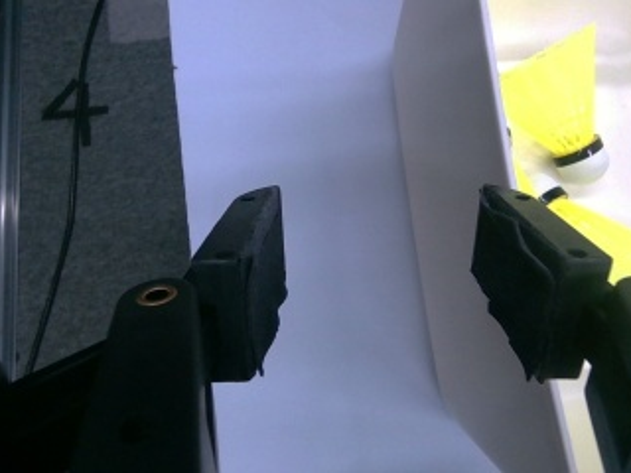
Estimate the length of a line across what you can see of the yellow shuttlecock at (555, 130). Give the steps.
Real size ≈ 7.0 cm
Edges: (547, 51), (560, 176)
Size in the image = √((560 - 547)² + (176 - 51)²) = 126 px
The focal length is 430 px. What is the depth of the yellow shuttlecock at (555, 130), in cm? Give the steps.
Depth = focal length · real size / size in the image = 430 · 7.0 / 126 = 23.9 cm
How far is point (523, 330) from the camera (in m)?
0.088
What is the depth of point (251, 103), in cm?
26.1
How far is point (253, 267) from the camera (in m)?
0.082
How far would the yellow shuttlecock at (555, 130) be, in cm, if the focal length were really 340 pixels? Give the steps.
Depth = focal length · real size / size in the image = 340 · 7.0 / 126 = 18.9 cm
